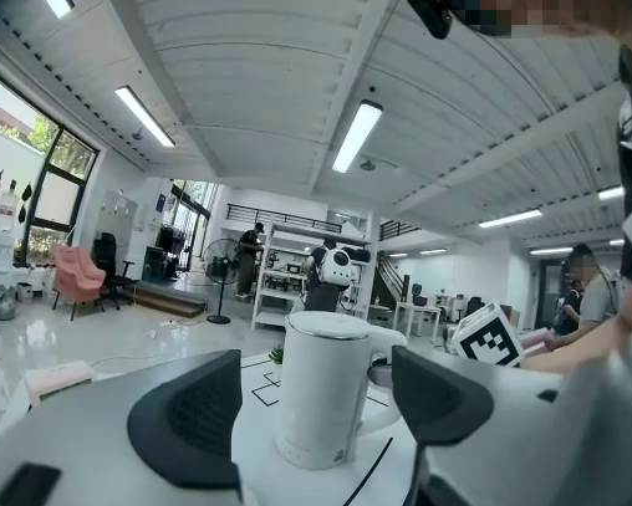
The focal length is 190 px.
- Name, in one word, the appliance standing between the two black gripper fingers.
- Kettle
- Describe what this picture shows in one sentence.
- A gripper with two black fingers is positioned around a white kettle on a table, in a bright, open room with people, shelves, chairs and a standing fan in the background.
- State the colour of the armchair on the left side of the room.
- Pink
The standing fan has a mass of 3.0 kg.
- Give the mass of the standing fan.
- 3.0 kg
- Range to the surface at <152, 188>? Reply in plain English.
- 3.31 meters.
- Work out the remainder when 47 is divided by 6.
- 5
